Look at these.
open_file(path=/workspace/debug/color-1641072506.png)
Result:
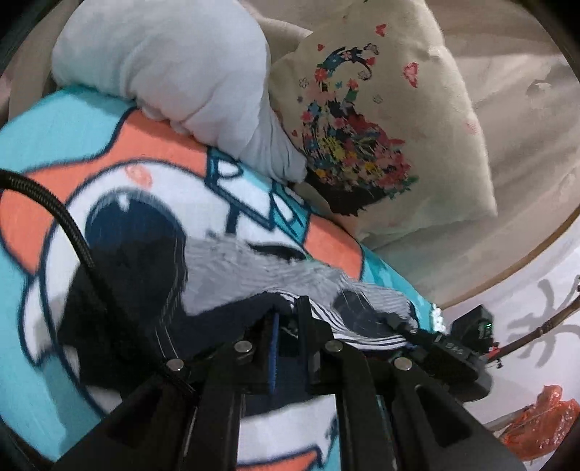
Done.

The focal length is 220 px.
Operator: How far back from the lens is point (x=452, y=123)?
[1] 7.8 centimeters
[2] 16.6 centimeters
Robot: 2
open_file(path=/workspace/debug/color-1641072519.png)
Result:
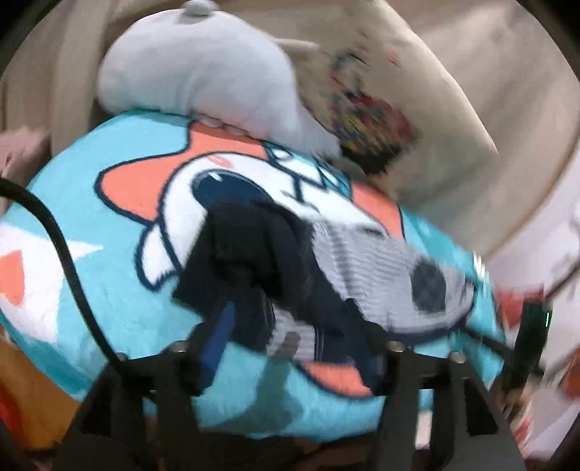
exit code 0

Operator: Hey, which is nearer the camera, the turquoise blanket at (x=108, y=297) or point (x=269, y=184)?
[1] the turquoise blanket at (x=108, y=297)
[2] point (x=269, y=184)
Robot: 1
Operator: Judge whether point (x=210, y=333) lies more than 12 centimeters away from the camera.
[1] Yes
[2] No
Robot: 2
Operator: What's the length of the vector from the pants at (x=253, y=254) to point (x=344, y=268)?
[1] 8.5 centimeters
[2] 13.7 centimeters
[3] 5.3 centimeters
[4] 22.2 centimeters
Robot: 1
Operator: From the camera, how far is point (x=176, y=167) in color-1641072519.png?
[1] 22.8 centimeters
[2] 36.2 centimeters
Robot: 1
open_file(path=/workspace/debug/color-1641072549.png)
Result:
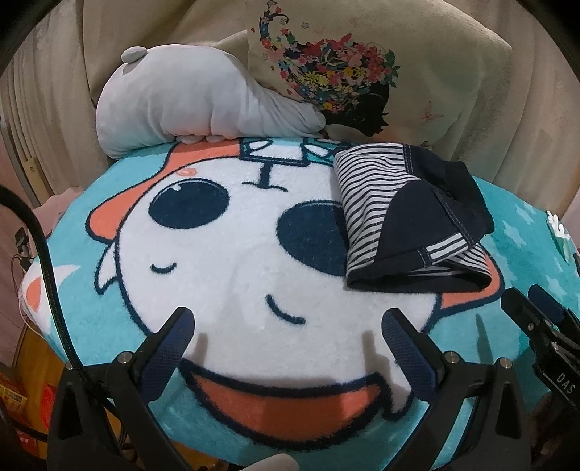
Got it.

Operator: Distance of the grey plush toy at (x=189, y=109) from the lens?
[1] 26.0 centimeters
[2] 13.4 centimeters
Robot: 1
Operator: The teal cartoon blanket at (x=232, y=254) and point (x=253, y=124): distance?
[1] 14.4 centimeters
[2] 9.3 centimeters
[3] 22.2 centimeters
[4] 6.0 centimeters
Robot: 3
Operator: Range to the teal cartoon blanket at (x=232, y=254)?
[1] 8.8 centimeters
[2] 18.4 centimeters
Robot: 2
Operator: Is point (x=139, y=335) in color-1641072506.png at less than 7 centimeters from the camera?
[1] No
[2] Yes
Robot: 1
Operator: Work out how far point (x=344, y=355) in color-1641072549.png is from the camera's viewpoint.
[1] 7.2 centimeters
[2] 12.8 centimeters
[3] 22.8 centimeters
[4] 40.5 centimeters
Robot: 2
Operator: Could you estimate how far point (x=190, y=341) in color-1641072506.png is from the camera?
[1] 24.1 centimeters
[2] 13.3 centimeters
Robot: 2
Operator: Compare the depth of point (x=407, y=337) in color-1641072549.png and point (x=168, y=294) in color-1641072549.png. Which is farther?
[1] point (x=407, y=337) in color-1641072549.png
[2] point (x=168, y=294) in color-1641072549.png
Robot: 2
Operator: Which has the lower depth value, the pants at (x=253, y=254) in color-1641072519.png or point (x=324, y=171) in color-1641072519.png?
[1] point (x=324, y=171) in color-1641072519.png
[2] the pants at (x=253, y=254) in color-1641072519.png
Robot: 2
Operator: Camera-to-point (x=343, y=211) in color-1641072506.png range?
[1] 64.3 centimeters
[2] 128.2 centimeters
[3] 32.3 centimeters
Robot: 3
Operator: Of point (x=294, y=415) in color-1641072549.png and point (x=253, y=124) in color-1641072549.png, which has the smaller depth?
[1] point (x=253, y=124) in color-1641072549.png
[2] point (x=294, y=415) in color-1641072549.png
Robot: 2
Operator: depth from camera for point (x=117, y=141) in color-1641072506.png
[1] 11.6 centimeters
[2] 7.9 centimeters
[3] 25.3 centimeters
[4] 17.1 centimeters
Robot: 4
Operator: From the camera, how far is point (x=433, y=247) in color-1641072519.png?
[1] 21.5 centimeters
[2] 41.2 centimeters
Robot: 2
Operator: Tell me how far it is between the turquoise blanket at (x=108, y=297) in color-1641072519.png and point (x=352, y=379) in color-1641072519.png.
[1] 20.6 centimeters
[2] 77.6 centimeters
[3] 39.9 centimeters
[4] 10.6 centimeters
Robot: 1
